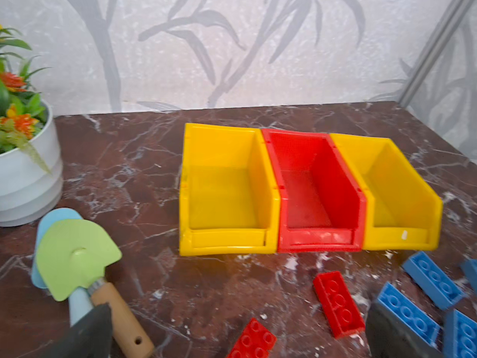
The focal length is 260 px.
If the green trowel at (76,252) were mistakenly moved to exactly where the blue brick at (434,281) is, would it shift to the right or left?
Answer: right
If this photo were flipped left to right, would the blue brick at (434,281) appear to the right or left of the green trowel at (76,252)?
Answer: left
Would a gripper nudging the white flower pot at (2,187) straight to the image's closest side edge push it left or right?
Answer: left
